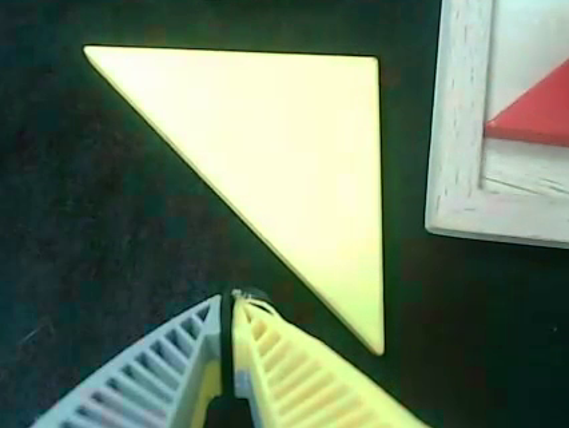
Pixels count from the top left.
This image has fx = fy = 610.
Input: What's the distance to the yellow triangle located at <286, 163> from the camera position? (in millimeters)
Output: Approximately 142 millimeters.
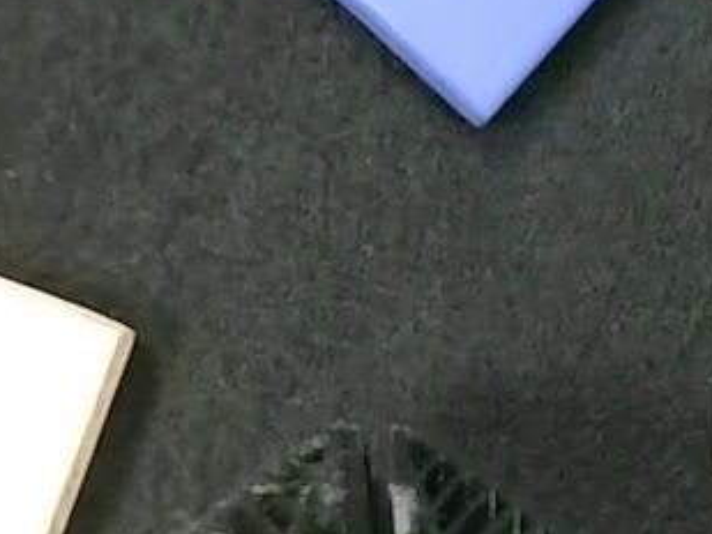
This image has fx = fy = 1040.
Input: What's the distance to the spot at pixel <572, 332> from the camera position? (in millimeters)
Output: Approximately 139 millimeters.
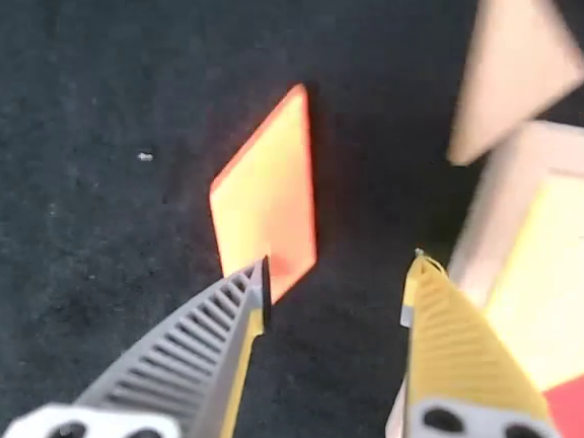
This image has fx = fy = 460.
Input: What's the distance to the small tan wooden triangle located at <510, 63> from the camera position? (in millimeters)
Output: Approximately 105 millimeters.
